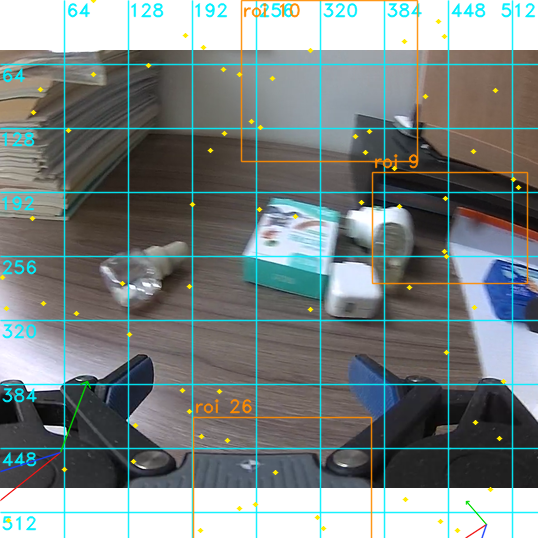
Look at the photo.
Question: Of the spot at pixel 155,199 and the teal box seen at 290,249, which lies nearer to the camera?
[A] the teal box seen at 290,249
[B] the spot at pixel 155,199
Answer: A

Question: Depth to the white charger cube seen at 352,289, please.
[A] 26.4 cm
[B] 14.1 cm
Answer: A

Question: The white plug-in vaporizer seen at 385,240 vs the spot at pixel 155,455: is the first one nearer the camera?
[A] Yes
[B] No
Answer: B

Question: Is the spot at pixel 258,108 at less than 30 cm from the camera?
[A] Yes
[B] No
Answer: B

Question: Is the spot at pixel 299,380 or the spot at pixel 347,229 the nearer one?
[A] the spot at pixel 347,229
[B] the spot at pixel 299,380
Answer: B

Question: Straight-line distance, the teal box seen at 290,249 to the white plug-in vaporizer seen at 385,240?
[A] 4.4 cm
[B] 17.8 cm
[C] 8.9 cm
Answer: C

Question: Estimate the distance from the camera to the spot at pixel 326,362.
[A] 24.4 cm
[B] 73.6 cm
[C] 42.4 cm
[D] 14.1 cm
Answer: A

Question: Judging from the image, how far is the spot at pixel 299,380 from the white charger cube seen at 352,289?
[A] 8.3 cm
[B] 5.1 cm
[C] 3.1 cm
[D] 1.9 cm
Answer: A

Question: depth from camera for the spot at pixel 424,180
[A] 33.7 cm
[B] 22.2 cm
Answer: A

